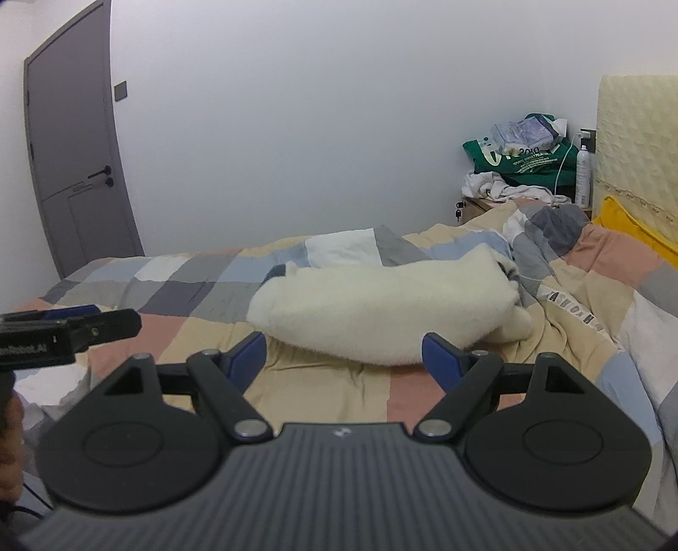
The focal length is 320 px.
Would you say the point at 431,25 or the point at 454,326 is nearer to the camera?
the point at 454,326

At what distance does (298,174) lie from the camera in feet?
4.284

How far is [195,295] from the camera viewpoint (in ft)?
2.039

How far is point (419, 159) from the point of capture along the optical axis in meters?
1.270

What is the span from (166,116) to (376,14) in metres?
1.043

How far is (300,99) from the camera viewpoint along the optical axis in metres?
1.168

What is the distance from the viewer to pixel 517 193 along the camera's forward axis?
940mm

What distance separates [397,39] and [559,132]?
0.785 metres

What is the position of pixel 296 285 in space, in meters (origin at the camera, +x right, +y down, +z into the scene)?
(-0.077, 0.027, 0.486)

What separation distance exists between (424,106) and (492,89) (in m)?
0.334

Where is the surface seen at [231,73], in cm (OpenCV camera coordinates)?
(-49.3, -83.6, 111.1)

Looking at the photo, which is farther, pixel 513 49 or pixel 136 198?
pixel 136 198

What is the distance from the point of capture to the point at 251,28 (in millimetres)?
1020

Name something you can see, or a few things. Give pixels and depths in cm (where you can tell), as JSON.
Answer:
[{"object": "grey door", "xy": [71, 148]}, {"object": "green bag", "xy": [526, 158], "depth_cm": 104.8}]

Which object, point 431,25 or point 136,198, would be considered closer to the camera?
point 431,25

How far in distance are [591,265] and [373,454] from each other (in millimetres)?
557

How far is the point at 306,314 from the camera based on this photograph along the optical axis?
42.2 cm

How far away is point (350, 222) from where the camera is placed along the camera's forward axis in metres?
1.391
